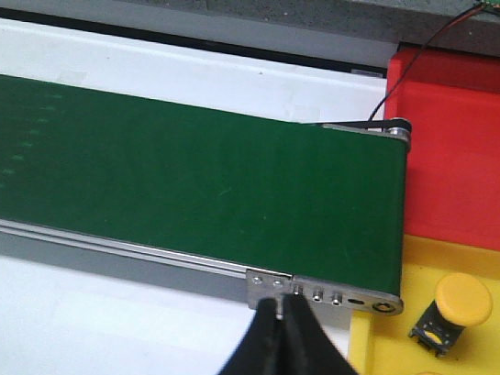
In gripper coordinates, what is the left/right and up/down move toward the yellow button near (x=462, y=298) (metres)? You'd move 0.121 m right and 0.094 m down.
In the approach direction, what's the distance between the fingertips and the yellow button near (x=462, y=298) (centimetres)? Roughly 17.0 cm.
